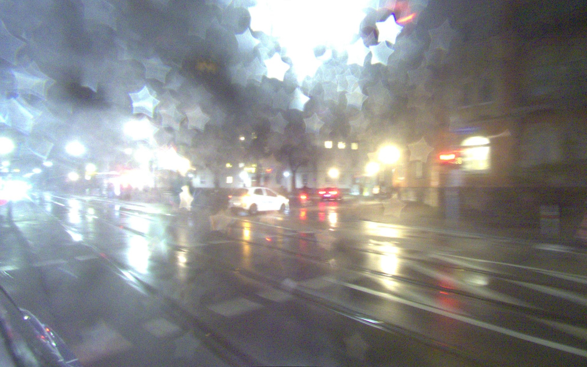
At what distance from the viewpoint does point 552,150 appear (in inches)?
631

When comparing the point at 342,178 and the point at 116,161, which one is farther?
the point at 116,161

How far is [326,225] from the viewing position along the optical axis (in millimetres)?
11899

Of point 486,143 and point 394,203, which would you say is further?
point 394,203

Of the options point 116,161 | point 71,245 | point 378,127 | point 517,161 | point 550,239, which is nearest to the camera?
point 71,245

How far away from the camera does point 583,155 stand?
1513 cm

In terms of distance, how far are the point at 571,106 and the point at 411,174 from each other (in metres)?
16.7

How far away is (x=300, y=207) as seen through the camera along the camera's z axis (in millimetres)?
22466

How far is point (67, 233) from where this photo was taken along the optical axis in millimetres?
9294

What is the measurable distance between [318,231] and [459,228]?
561 centimetres

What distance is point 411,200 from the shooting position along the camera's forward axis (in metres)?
30.0

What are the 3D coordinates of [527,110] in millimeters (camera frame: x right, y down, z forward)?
(12347, -3639, 15792)

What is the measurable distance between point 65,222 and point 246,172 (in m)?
52.6

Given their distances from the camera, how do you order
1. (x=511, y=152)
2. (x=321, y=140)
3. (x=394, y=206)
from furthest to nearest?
1. (x=321, y=140)
2. (x=394, y=206)
3. (x=511, y=152)

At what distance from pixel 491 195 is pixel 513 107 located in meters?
5.34

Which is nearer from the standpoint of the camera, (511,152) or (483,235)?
(483,235)

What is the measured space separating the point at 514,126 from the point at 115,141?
68877 millimetres

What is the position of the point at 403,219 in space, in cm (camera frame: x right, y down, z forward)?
(536, 166, 1428)

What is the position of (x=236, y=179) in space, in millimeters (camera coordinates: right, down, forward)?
(-11246, -702, 65522)

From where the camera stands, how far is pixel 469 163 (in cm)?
1128

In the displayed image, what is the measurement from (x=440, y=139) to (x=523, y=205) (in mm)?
7219

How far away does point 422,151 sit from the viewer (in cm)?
2690

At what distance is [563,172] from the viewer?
13.7 m
